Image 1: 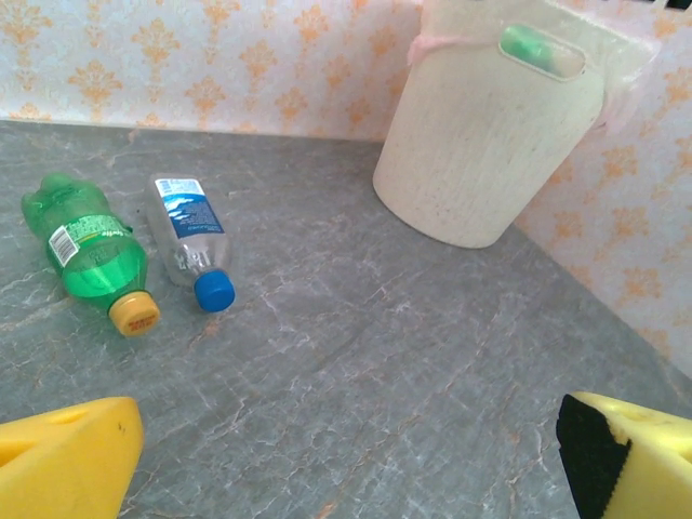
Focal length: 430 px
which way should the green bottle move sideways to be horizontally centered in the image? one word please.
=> Right.
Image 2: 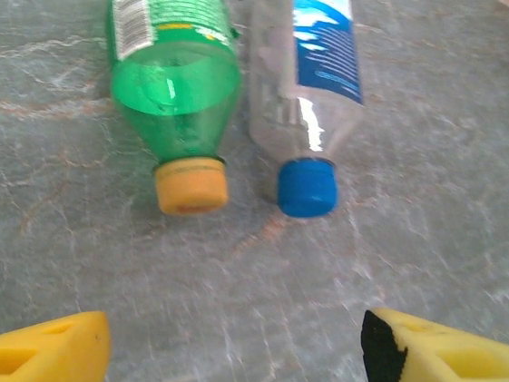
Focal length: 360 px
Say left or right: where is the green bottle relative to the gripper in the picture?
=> Left.
